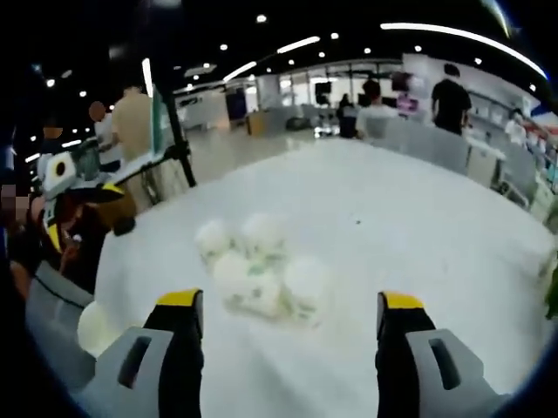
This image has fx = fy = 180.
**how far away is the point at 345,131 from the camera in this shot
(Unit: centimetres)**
408.7 centimetres.

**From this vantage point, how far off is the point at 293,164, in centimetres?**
67.0 centimetres.

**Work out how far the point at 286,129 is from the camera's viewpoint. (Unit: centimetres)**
498.2 centimetres.

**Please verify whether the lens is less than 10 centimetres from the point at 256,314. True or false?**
False.

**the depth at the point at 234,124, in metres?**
5.101 metres.

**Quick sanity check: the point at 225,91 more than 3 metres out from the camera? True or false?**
True.

